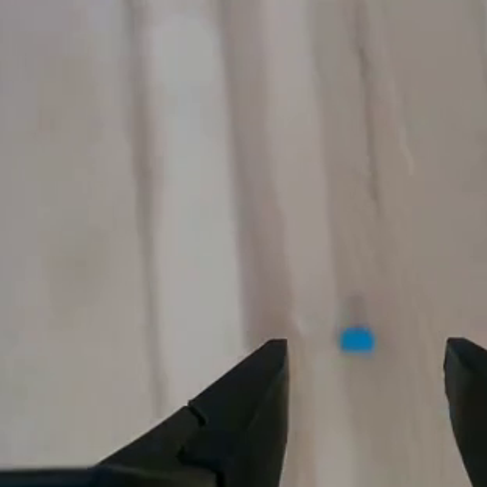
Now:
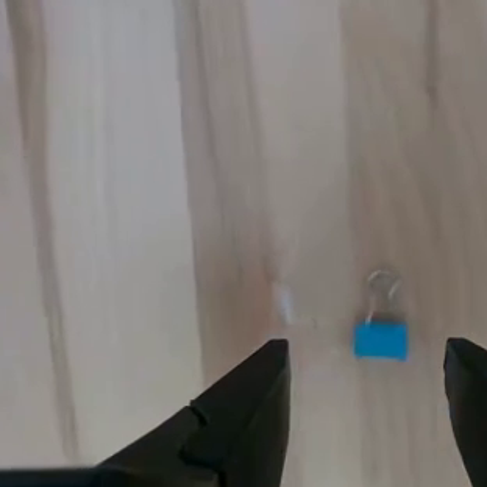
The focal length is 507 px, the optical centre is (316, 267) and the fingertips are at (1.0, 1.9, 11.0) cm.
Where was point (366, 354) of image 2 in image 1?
[348, 350]
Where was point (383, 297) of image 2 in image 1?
[356, 312]
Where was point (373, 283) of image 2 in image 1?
[349, 304]
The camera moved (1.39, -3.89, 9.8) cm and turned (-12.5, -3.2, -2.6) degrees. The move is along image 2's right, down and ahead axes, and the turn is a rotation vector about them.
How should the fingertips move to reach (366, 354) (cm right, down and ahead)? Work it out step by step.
Same point in image 1: (348, 350)
Lens distortion: small
Corrected for the turn = (348, 350) rotated by (12.5, 3.2, 2.6) degrees = (375, 241)
Disparity in y = 241 - 354 = -113 px
Pixels from centre = 241 - 267 = -26 px
Depth = (focal length * move down - pixels from centre * move ahead) / disparity = (507 * (-3.89) - (-26) * 9.8) / (-113) = (-1972.23 - (-254.8)) / (-113) = -1717.43 / (-113) = 15.2 cm
Right of the camera = (x - centre x) * depth / focal length = (366 - 316) * 15.2 / 507 = 1.5 cm
Down from the camera = (y - centre y) * depth / focal length = (354 - 267) * 15.2 / 507 = 2.6 cm
From the fingertips = (right, down, depth) - fingertips = (1.5, 2.6, 15.2) - (1.0, 1.9, 11.0) = (0.5, 0.7, 4.2) cm
Between the fingers? no
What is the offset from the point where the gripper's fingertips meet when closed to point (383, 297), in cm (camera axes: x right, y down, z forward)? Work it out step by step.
Same point in image 1: (356, 312)
Lens distortion: small
Corrected for the turn = (356, 312) rotated by (12.5, 3.2, 2.6) degrees = (385, 203)
Disparity in y = 203 - 297 = -94 px
Pixels from centre = 203 - 267 = -64 px
Depth = (focal length * move down - pixels from centre * move ahead) / disparity = (507 * (-3.89) - (-64) * 9.8) / (-94) = (-1972.23 - (-627.2)) / (-94) = -1345.03 / (-94) = 14.3 cm
Right of the camera = (x - centre x) * depth / focal length = (383 - 316) * 14.3 / 507 = 1.9 cm
Down from the camera = (y - centre y) * depth / focal length = (297 - 267) * 14.3 / 507 = 0.8 cm
From the fingertips = (right, down, depth) - fingertips = (1.9, 0.8, 14.3) - (1.0, 1.9, 11.0) = (0.9, -1.1, 3.3) cm
Between the fingers? no
